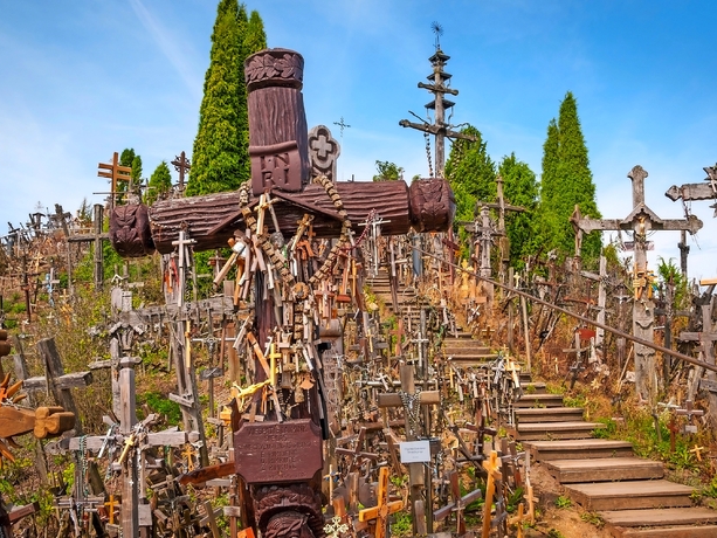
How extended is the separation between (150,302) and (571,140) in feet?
56.8

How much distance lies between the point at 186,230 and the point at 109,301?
36.4ft

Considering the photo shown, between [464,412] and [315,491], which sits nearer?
[315,491]

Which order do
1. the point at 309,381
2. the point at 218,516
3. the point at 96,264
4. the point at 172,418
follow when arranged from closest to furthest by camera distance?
the point at 309,381 → the point at 218,516 → the point at 172,418 → the point at 96,264

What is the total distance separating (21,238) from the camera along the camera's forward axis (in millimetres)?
20730

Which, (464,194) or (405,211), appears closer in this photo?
(405,211)

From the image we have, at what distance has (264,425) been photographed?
3297 millimetres

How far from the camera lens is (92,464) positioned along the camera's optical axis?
668cm

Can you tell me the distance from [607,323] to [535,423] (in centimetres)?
380

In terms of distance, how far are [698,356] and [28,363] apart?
11.7 meters

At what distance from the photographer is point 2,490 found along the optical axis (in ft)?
26.5

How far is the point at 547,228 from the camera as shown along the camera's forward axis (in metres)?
21.5

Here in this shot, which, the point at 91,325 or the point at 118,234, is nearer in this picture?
the point at 118,234

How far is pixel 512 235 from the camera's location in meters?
19.5

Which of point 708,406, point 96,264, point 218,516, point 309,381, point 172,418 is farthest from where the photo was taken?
point 96,264

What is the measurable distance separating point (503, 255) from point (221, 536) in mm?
11983

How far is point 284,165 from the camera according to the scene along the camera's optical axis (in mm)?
3543

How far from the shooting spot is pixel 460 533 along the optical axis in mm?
5903

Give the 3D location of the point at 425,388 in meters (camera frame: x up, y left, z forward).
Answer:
(-1.30, -0.73, 6.94)

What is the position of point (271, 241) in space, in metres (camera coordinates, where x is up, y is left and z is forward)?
(0.15, 0.47, 3.46)

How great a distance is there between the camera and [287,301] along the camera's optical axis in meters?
3.32

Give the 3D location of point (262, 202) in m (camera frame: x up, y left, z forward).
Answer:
(0.36, 0.52, 3.43)

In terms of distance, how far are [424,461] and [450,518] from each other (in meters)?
1.99
